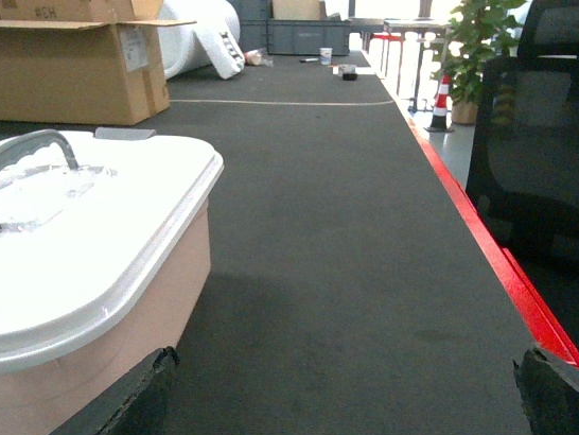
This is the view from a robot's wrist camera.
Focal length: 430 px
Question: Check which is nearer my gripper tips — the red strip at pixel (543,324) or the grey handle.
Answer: the grey handle

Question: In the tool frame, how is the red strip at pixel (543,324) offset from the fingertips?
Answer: right 0.240 m, down 0.211 m, forward 0.285 m

